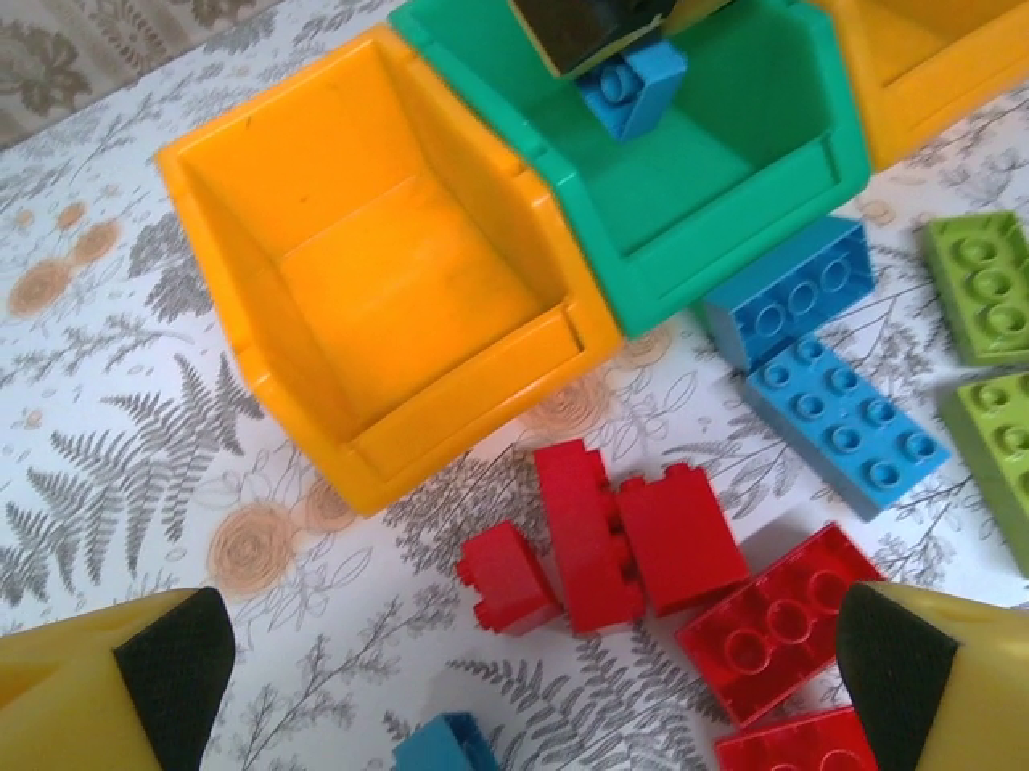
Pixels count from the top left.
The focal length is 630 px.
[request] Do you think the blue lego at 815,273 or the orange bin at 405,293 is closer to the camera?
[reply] The nearer one is the blue lego.
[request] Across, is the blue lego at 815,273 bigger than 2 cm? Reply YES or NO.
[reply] YES
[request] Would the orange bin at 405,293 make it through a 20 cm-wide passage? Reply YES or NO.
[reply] YES
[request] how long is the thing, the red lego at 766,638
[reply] 6.3 cm or so.
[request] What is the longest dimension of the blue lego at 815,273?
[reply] About 6.7 cm, I think.
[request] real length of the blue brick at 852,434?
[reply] Looks like 6.2 cm.
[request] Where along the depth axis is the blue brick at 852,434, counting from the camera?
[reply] Approximately 21.4 cm.
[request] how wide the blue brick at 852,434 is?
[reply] I'd estimate 3.4 cm.
